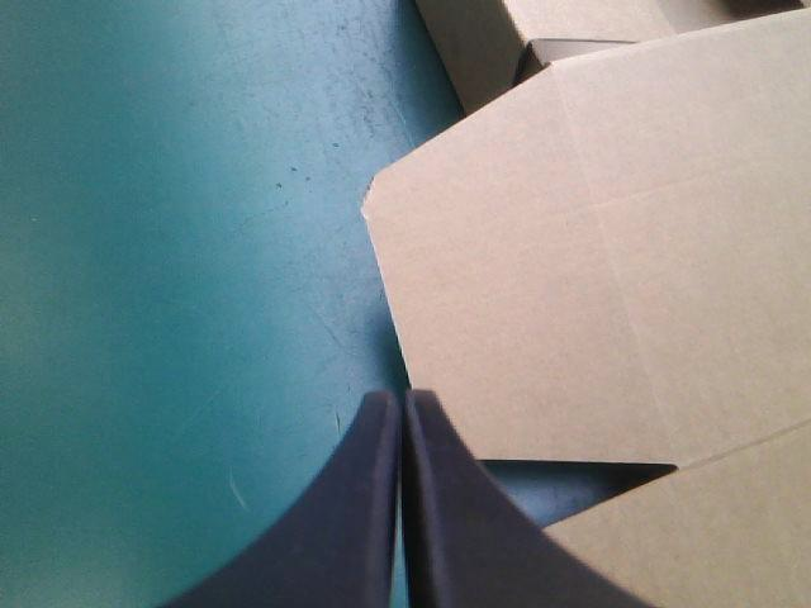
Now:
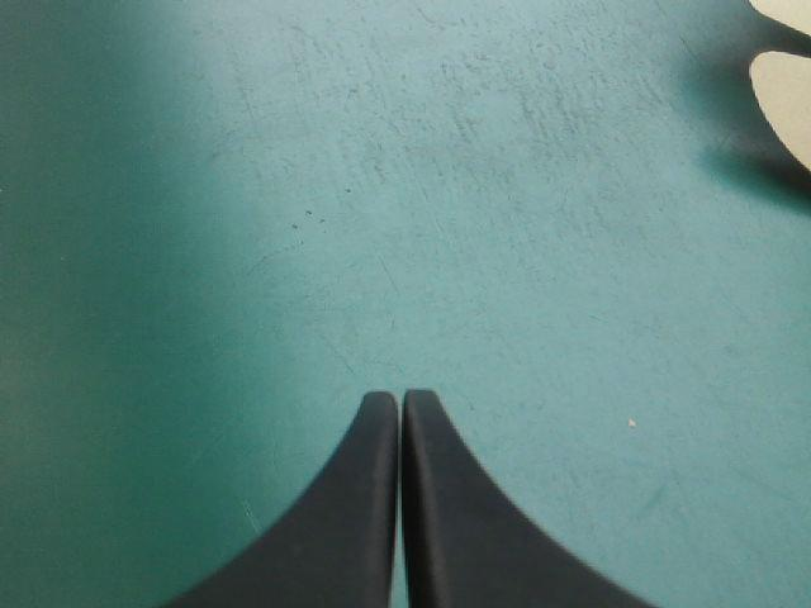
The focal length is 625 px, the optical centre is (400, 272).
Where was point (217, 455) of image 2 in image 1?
[203, 428]
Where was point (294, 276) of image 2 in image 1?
[279, 241]
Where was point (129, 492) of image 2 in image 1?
[117, 465]
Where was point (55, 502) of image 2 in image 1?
[44, 475]
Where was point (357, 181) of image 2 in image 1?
[345, 134]
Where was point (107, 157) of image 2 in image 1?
[77, 105]
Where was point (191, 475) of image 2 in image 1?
[178, 449]
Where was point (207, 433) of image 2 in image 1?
[192, 406]
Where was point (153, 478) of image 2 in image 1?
[141, 451]
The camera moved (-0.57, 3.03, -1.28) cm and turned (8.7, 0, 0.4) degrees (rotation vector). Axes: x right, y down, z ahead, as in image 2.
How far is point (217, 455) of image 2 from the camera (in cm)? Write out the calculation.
Same point in image 1: (203, 428)
Lens distortion: small
With the camera's turn undone = (203, 428) rotated by (-8.7, 0, -0.4) degrees = (194, 535)
Parallax in y = 535 - 455 = 80 px
Pixels from centre = 535 - 272 = 263 px
Depth = (focal length * move down - pixels from centre * move ahead) / parallax = (625 * 3.03 - 263 * (-1.28)) / 80 = (1893.75 - (-336.64)) / 80 = 2230.39 / 80 = 27.9 cm
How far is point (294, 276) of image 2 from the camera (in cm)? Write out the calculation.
Same point in image 1: (279, 241)
Lens distortion: small
With the camera's turn undone = (279, 241) rotated by (-8.7, 0, -0.4) degrees = (279, 337)
Parallax in y = 337 - 276 = 61 px
Pixels from centre = 337 - 272 = 65 px
Depth = (focal length * move down - pixels from centre * move ahead) / parallax = (625 * 3.03 - 65 * (-1.28)) / 61 = (1893.75 - (-83.2)) / 61 = 1976.95 / 61 = 32.4 cm
